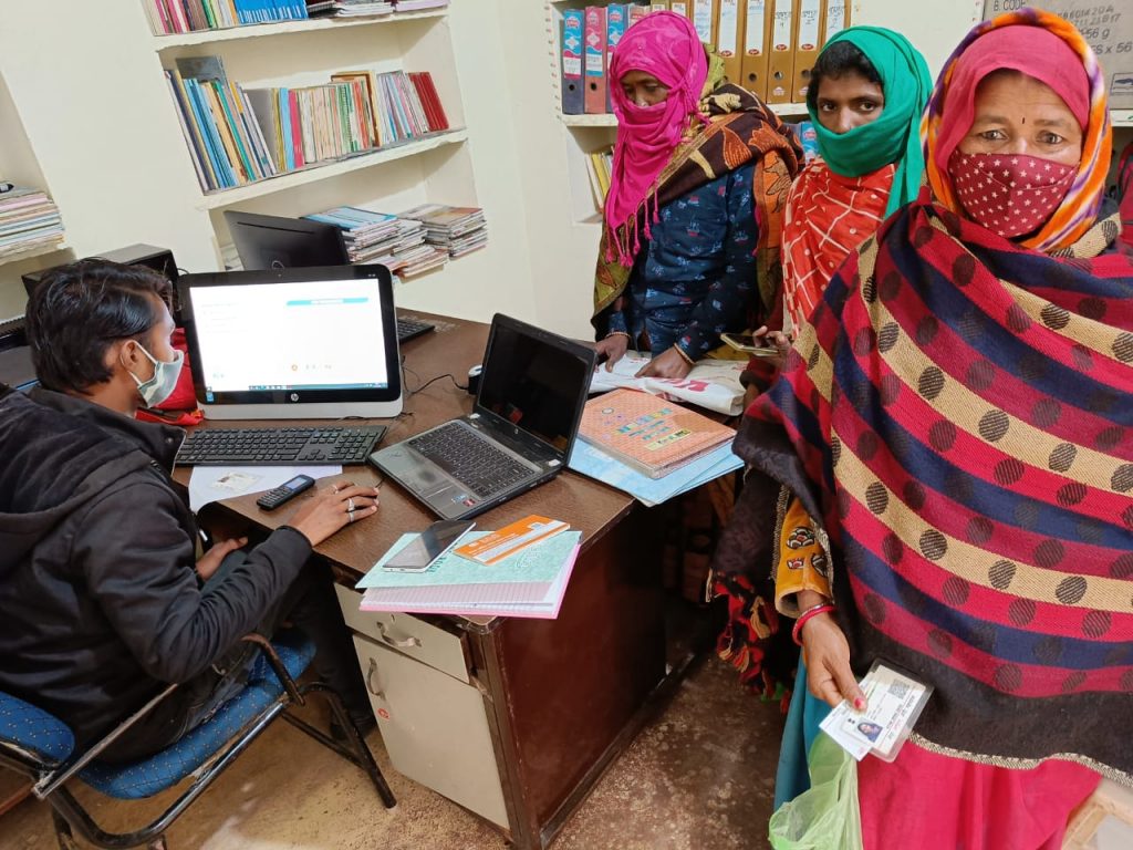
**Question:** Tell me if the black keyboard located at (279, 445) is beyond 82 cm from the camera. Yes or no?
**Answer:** yes

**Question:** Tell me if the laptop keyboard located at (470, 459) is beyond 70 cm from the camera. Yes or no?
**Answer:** yes

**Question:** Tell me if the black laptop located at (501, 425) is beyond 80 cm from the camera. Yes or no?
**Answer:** yes

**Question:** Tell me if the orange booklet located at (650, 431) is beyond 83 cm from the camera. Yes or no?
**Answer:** yes

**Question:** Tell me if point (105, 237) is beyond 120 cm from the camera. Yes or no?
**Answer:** yes

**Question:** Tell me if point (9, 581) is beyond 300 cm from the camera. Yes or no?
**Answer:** no

